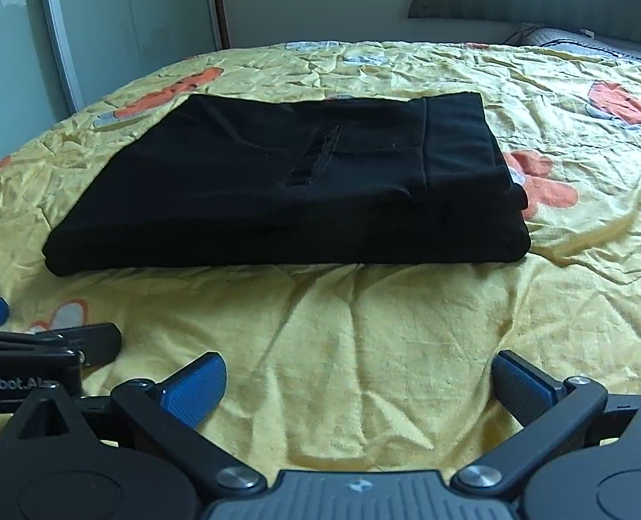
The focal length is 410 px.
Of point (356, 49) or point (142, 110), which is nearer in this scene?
point (142, 110)

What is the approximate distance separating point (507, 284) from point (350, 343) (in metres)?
0.077

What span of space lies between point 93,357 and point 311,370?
0.095 m

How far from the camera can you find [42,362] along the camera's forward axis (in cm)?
11.2

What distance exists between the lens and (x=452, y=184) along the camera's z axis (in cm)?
18.4

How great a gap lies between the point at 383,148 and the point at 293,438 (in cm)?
17.0

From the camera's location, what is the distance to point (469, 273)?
184 mm

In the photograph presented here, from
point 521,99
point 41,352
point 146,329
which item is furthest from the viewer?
point 521,99

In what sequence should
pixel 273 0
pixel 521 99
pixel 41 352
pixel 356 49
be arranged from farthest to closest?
pixel 273 0
pixel 356 49
pixel 521 99
pixel 41 352

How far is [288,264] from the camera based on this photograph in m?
0.205

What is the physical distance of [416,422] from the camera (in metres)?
0.130

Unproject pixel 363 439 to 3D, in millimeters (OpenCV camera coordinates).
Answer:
(13, 60, 128)

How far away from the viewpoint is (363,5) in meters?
1.273

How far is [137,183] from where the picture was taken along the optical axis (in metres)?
0.243

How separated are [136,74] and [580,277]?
4.269 feet

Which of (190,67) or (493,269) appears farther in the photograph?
(190,67)

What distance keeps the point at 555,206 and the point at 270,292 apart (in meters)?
0.172

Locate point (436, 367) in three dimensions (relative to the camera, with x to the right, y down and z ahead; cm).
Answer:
(4.3, 4.1, 14.8)

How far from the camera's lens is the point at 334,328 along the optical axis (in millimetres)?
168

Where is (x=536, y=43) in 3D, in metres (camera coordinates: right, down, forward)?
(0.584, -0.608, 0.919)

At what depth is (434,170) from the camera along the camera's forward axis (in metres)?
0.205
